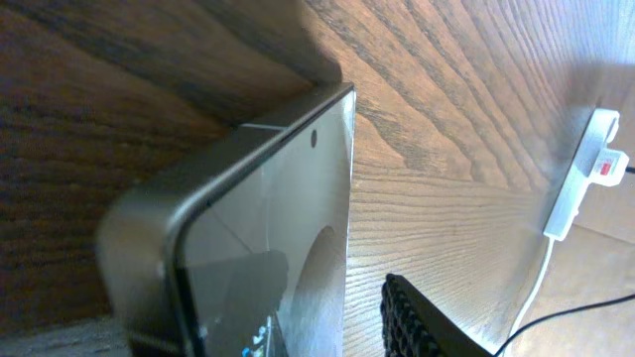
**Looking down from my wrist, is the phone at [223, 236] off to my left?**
Yes

